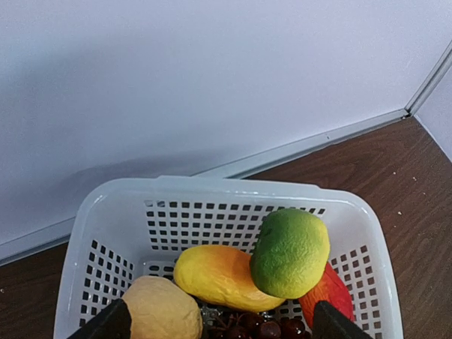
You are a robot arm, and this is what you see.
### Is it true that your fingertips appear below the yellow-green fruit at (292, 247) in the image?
Yep.

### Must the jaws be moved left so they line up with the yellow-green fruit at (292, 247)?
nope

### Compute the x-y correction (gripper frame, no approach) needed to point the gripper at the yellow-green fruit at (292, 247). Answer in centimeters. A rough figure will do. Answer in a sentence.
To line the gripper up with the yellow-green fruit at (292, 247) in its own frame, it should move 5cm to the right and 2cm down.

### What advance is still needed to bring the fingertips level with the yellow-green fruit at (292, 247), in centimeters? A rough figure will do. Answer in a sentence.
The fingertips would draw even with the yellow-green fruit at (292, 247) after a forward move of 7cm.

